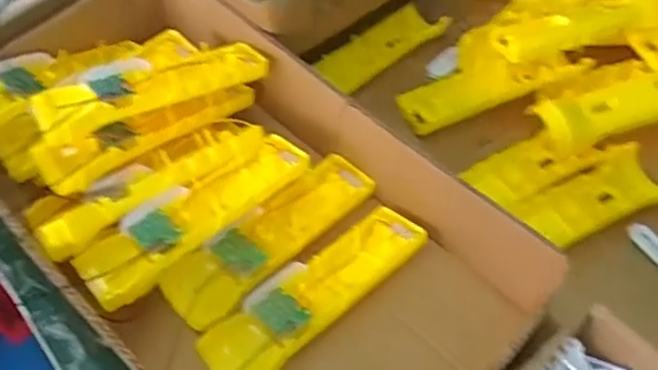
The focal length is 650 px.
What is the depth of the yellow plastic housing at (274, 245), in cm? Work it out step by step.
Endpoints: (174, 308), (365, 173)
True size ≈ 16.3 cm
Apparent size = √((365 − 174)² + (308 − 173)²) = 234 px
Depth = focal length × true size ÷ apparent size = 650 × 16.3 ÷ 234 = 45.3 cm
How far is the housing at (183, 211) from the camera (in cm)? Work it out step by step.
Endpoints: (92, 294), (290, 142)
True size ≈ 17.1 cm
Apparent size = √((290 − 92)² + (294 − 142)²) = 250 px
Depth = focal length × true size ÷ apparent size = 650 × 17.1 ÷ 250 = 44.5 cm
